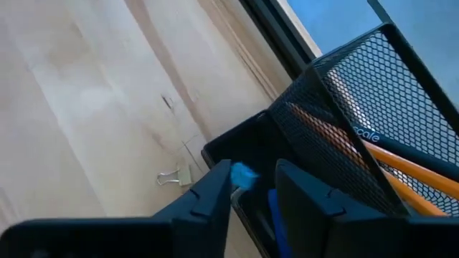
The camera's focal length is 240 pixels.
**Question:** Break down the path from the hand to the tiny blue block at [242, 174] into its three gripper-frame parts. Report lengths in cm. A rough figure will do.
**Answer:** left by 0, down by 4, forward by 6

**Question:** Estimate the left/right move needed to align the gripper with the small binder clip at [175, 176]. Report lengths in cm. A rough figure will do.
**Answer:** left by 5

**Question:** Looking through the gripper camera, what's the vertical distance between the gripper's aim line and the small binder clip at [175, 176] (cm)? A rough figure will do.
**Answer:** down by 4

